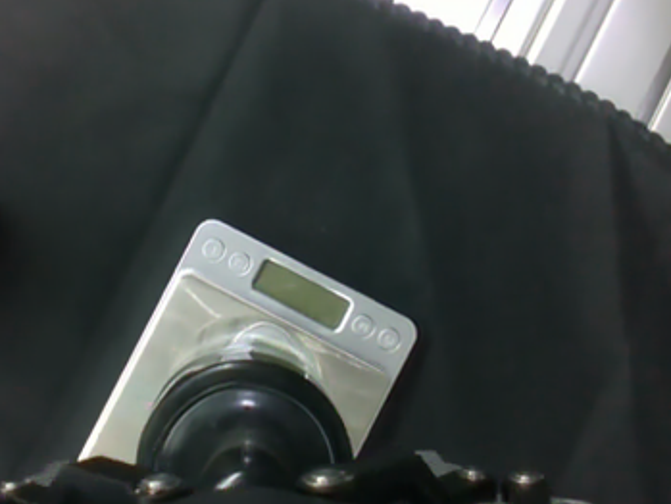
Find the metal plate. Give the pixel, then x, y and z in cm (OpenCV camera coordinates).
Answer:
(214, 295), at (-5.2, 1.9, 36.9)

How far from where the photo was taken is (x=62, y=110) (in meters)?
0.370

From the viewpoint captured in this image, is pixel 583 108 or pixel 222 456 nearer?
pixel 222 456

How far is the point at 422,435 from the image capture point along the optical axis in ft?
1.285

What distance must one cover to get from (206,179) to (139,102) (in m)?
0.045

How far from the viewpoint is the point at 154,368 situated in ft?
1.202

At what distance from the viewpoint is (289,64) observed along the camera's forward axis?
0.379 m

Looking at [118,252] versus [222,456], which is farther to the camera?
[118,252]

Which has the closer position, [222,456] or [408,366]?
[222,456]

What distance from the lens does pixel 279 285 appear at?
37.3cm

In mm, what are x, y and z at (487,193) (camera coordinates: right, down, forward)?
(67, -26, 390)

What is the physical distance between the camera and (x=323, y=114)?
382 mm

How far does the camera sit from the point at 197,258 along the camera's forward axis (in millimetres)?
368

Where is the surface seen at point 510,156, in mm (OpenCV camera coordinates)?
(77, -42, 390)

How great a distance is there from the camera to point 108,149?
0.373 meters

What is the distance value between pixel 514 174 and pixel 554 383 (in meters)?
0.094

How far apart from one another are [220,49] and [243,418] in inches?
7.69

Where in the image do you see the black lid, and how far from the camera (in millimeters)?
(248, 424), 235 millimeters
